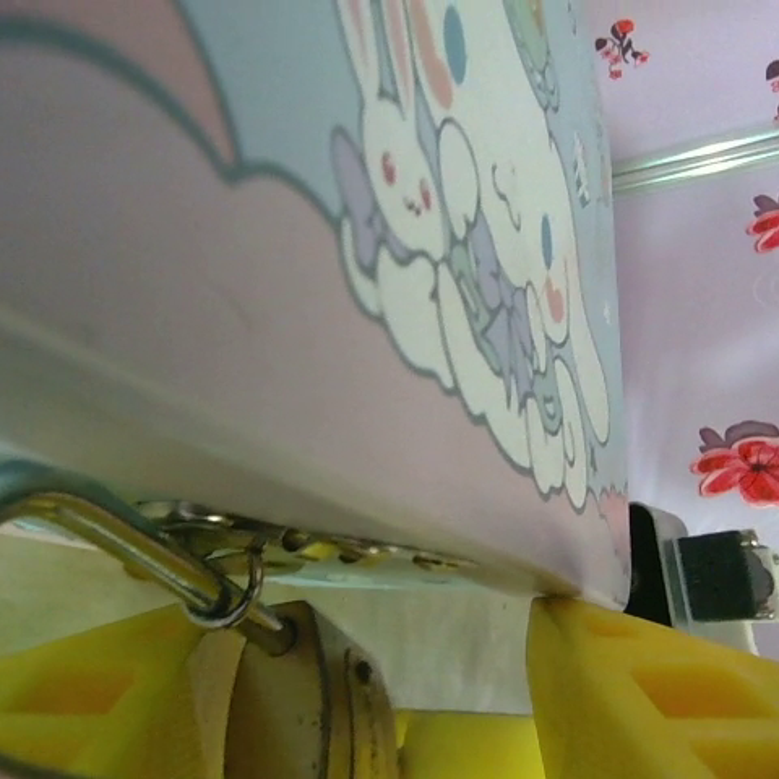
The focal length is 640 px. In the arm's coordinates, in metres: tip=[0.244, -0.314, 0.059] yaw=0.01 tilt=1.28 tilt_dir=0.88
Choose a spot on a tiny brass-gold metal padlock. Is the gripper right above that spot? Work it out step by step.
Tiny brass-gold metal padlock: pixel (314, 708)
Where the gripper would land: (154, 584)
Offset right in the image ~ -0.006 m, after correcting for the viewing angle (in raw pixels, the point is right of the landing spot)
Offset up in the image ~ -0.016 m
Image right, in the arm's axes = (cos(yaw), sin(yaw)) = (cos(0.01), sin(0.01)) = (1.000, 0.010)
Image up, in the arm's axes = (-sin(yaw), cos(yaw)) = (-0.010, 1.000)
Move = offset right * image right + offset up * image up = -0.006 * (1.000, 0.010) + (-0.016) * (-0.010, 1.000) = (-0.006, -0.016) m
Target = tip + move = (0.244, -0.314) + (-0.006, -0.016) = (0.238, -0.330) m
Length of the move = sqrt((-0.006)**2 + (-0.016)**2) = 0.017 m
Lined up (within 0.02 m)? 0.017 < 0.02, so yes
